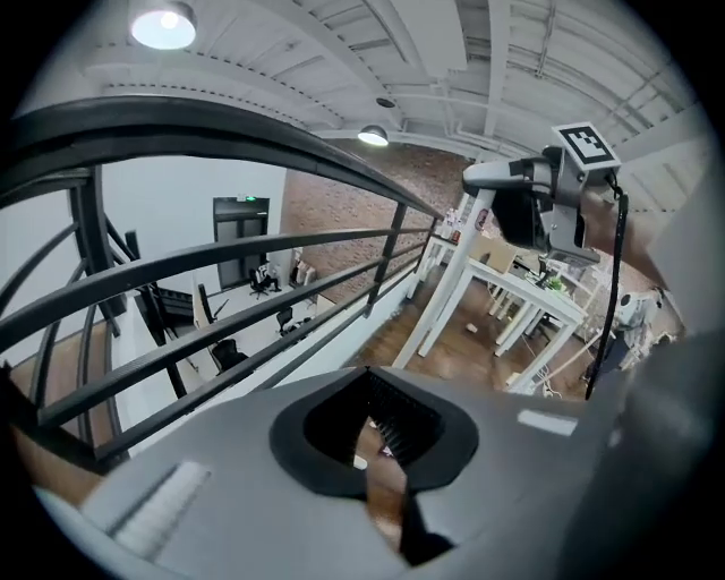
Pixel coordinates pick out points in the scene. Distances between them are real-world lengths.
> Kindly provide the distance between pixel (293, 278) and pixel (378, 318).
5.35m
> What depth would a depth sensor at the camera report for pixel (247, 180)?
4.14m
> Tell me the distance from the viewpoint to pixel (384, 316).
1.44m
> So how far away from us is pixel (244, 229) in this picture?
4.89m
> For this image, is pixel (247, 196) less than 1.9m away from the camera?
no
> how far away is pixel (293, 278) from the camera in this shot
5.97m
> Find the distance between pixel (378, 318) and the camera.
1.35m
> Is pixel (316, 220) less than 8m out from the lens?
yes
